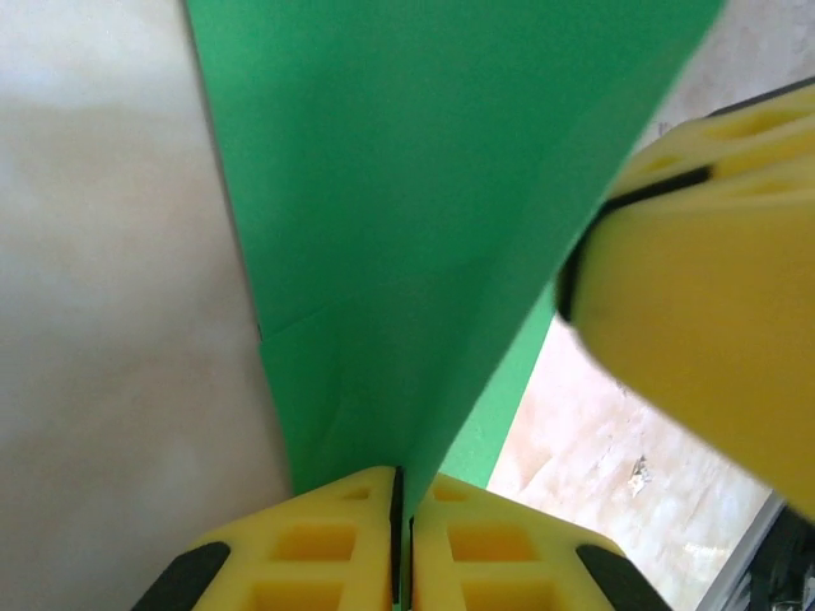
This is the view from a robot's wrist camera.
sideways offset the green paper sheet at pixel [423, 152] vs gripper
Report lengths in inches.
0.1 inches to the right
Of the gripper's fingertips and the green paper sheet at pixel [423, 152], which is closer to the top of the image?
the green paper sheet at pixel [423, 152]
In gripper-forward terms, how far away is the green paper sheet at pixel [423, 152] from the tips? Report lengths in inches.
0.4 inches
